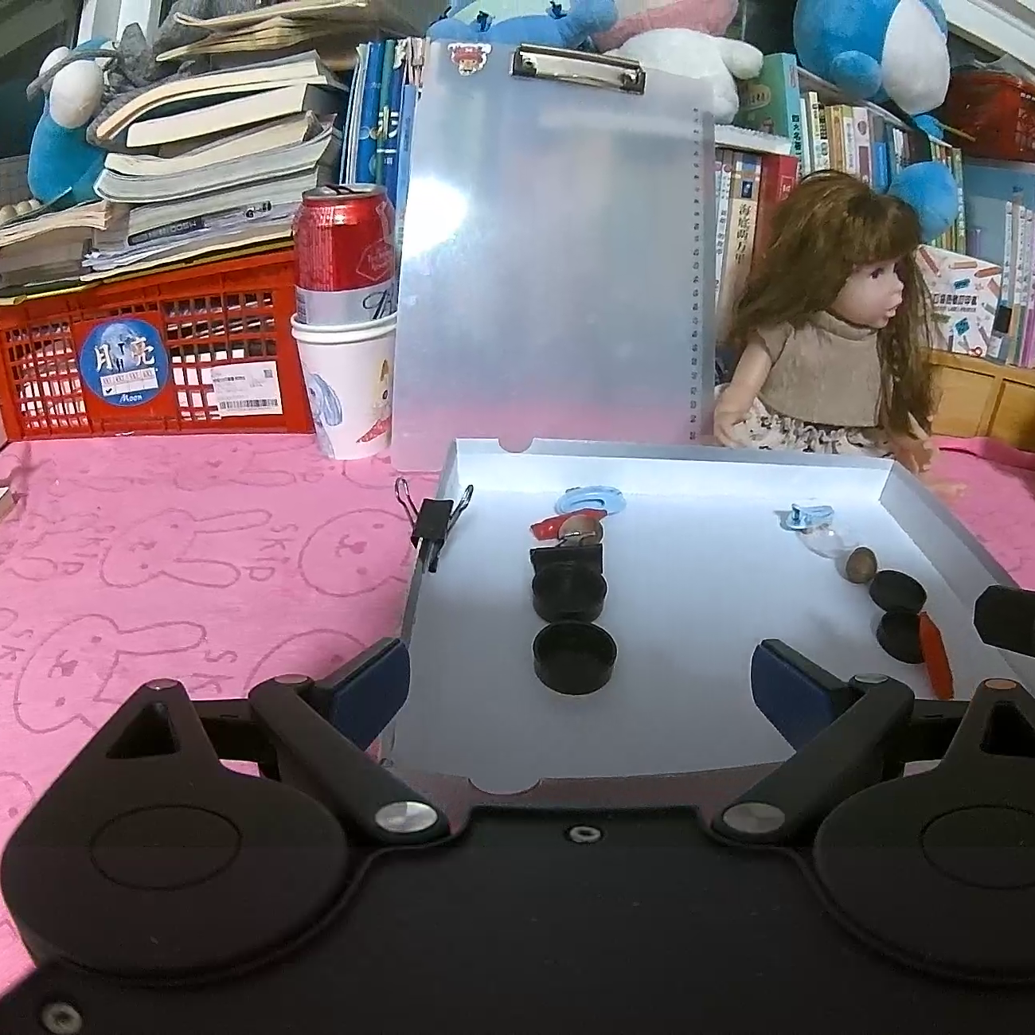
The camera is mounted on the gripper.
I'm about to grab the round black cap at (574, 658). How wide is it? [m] About 0.033 m.
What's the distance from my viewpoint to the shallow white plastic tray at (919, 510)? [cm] About 34.7 cm.
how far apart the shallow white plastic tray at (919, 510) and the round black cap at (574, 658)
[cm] About 25.7 cm.
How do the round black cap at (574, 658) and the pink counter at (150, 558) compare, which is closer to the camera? The round black cap.
